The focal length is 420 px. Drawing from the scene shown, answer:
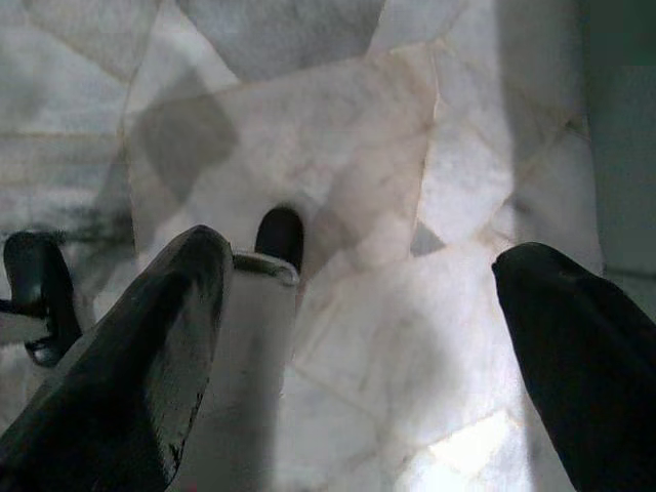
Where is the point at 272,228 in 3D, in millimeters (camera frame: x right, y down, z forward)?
(-76, -20, 572)

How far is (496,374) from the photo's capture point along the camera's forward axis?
0.637 m

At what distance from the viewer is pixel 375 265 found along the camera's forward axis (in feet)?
2.028

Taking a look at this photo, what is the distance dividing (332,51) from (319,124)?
4.23 inches

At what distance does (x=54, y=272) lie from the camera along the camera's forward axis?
0.569 meters

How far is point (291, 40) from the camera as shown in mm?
599

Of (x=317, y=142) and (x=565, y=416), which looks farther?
(x=317, y=142)

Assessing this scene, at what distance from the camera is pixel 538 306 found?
8.2 centimetres

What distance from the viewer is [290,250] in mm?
564

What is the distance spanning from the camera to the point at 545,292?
0.080m

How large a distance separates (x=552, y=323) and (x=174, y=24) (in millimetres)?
662

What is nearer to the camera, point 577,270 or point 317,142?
point 577,270

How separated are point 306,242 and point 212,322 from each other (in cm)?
52.3

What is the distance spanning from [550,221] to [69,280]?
70.7 cm

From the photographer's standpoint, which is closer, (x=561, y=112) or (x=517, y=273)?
(x=517, y=273)

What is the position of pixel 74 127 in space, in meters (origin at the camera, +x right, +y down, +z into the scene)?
(-0.356, -0.162, 0.583)

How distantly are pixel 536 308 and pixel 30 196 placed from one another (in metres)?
0.681

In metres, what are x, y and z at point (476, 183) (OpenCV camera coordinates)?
(0.221, -0.088, 0.620)

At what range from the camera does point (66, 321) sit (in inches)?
22.35

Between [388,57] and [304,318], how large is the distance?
15.77 inches

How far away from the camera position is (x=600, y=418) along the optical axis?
0.214ft
